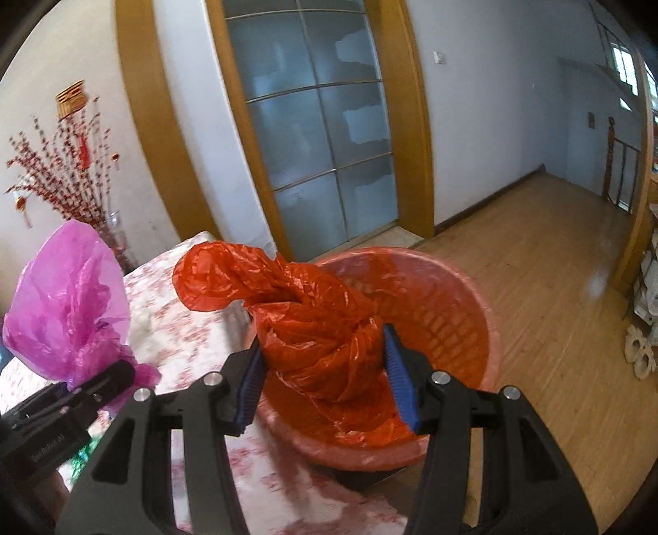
Input: How far from the camera would you say the orange basket at <461, 329> is?
Output: about 28.1cm
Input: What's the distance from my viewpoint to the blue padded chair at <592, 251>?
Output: not visible
Input: Give the pixel coordinates of the red bag.
Output: <317, 325>
